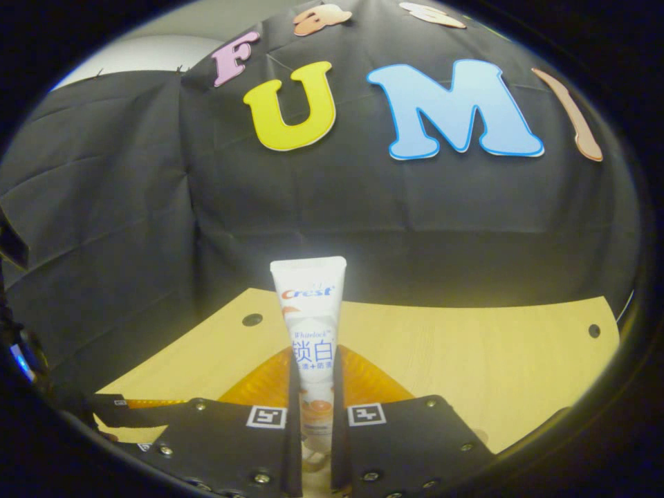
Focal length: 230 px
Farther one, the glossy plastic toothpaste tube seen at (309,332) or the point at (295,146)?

the point at (295,146)

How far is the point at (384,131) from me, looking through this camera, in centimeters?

45.4 centimeters

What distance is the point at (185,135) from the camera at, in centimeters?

69.9 centimeters

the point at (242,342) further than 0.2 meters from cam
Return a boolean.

true

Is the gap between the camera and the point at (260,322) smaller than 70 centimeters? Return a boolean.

true

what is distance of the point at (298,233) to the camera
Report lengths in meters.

0.660 meters

